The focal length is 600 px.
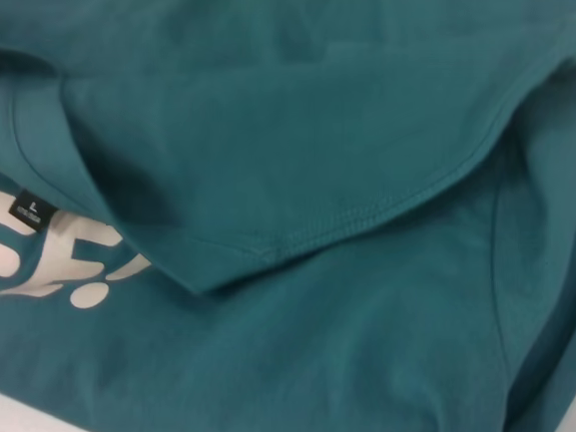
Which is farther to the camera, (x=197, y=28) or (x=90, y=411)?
(x=197, y=28)

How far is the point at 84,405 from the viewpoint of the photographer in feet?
0.748

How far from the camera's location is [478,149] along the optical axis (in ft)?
0.799

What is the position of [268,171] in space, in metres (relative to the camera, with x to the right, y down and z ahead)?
(-0.009, -0.020, 0.264)

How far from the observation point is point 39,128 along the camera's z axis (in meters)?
0.282

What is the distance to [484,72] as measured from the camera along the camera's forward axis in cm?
26.1

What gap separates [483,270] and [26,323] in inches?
7.20

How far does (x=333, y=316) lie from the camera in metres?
0.231

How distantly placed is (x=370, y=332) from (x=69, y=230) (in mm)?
140

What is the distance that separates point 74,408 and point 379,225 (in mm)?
136

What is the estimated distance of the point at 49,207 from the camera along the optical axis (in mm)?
275

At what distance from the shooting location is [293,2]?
12.25 inches

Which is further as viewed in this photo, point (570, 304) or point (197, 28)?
point (197, 28)

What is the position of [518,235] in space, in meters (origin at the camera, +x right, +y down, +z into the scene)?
(0.091, 0.008, 0.237)

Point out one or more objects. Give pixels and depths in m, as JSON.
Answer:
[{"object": "small black label", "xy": [34, 213], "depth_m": 0.273}]

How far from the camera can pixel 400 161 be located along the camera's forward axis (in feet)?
0.833

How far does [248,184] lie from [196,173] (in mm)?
25
